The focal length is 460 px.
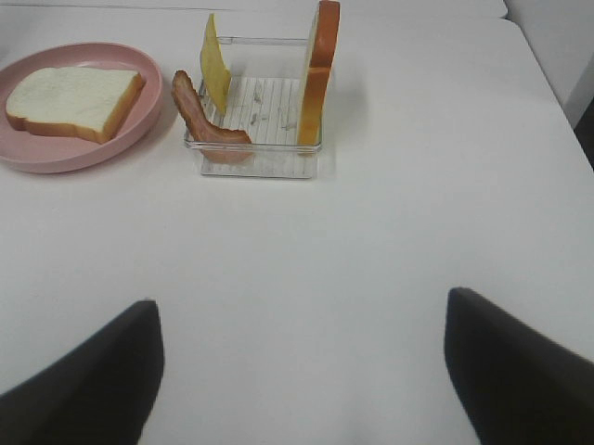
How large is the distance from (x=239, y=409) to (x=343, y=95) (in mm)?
373

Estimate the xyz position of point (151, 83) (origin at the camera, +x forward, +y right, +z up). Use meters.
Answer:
(0.552, -0.172, 0.145)

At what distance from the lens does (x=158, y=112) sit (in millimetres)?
519

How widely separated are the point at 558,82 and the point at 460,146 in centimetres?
17.3

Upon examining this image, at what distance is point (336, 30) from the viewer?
0.412 m

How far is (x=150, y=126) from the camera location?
509 mm

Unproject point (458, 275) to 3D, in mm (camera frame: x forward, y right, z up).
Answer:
(402, 139, -60)

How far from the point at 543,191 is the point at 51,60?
1.901ft

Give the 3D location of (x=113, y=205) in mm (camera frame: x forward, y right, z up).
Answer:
(452, -178, 1)

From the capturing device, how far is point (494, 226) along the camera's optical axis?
0.436m

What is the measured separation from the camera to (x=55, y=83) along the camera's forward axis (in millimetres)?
533

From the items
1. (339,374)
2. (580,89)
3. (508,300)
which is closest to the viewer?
(339,374)

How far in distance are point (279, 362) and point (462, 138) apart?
0.318 metres

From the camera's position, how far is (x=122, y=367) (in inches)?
3.70

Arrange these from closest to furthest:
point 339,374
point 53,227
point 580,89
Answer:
point 339,374, point 53,227, point 580,89

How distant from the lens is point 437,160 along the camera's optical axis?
491 millimetres

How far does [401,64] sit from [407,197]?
226 mm

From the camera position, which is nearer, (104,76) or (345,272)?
(345,272)

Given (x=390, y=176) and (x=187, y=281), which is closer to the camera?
(x=187, y=281)

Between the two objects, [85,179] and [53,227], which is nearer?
[53,227]

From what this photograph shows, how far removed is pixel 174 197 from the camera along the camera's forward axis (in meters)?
0.459

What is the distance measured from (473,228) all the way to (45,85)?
0.485 metres

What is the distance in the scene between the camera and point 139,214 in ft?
1.460
